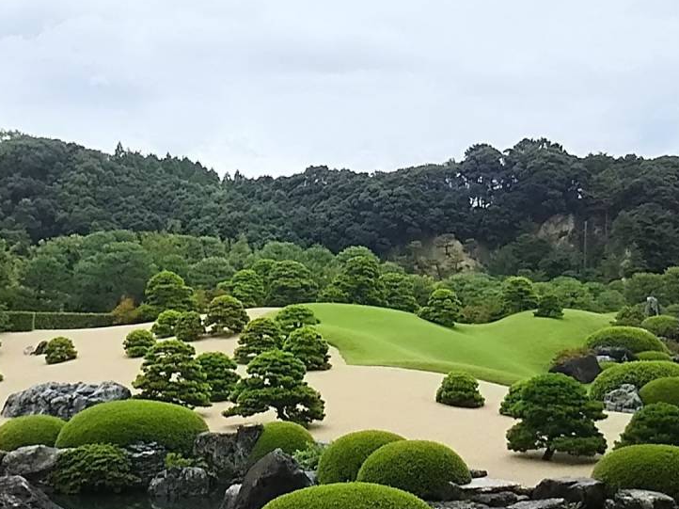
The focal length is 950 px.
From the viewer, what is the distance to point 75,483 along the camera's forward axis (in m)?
13.9

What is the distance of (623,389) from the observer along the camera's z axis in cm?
2086

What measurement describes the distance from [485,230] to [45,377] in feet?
113

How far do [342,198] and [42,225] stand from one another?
681 inches

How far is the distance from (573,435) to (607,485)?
4.27 m

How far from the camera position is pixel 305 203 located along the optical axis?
5483cm

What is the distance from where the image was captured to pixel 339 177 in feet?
186

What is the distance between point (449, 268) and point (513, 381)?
1141 inches

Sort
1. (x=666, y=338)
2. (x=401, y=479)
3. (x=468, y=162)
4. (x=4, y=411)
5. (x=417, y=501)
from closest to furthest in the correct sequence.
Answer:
1. (x=417, y=501)
2. (x=401, y=479)
3. (x=4, y=411)
4. (x=666, y=338)
5. (x=468, y=162)

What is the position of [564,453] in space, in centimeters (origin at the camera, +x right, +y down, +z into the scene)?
(336, 298, 1458)

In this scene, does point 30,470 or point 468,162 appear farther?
point 468,162

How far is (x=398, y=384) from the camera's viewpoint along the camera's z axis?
21789 millimetres

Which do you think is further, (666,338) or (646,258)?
(646,258)

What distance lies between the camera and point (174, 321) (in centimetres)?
2810

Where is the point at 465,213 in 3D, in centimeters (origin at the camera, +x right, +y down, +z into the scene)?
(696, -229, 5441)

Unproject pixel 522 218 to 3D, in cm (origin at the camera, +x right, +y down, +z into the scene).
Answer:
(1020, -198, 5493)

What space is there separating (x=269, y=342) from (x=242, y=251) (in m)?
18.7

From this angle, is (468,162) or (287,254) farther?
(468,162)

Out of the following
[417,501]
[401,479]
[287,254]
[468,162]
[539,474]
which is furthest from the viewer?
[468,162]

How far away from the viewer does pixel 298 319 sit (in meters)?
27.8

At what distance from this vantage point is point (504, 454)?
14894 mm

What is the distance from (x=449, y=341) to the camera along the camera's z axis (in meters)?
29.9

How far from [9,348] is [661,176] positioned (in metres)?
33.6
